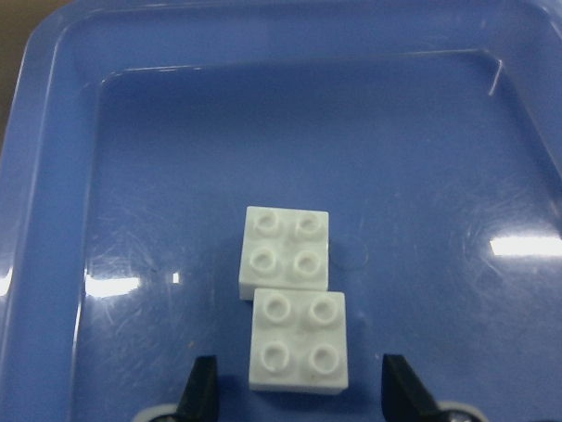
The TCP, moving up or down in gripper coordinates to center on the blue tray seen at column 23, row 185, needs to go 2.8 in up.
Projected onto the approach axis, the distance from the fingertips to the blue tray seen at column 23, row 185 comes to 0.3 in.
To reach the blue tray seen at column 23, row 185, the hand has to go left.
